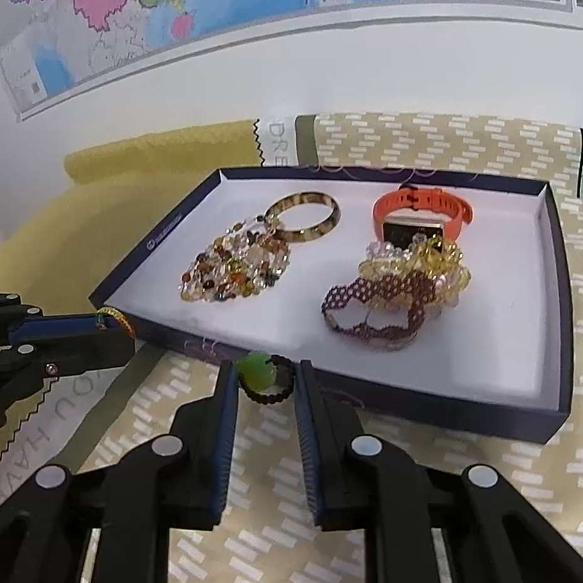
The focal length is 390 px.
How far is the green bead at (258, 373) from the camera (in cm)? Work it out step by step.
Actual size ≈ 1.4 cm
Opposite edges: (248, 353), (266, 388)
Size in pixels = sqrt((266 - 248)^2 + (388 - 353)^2) = 39 px
Distance from the camera = focal length * actual size / size in pixels = 390 * 1.4 / 39 = 14.0 cm
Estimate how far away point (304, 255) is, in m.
0.278
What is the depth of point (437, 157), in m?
0.330
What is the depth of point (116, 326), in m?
0.167
